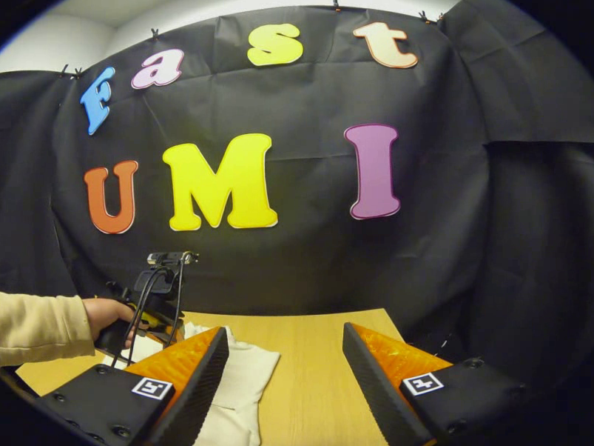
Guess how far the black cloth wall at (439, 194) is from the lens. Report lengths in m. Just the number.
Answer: 0.716
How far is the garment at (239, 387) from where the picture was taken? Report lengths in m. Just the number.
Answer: 0.433
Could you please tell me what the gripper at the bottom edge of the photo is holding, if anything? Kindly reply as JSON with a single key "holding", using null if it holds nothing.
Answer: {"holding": null}
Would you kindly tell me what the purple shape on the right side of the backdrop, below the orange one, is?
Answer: A letter I
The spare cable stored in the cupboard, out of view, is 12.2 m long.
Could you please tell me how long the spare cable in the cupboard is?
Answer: 12.2 m
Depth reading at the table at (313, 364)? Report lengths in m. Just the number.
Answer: 0.539
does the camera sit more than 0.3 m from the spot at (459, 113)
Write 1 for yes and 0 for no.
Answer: 1
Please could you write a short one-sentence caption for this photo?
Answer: A gripper's view of a wooden table in front of a black backdrop decorated with colourful letters, with a person's hand reaching in from the left.
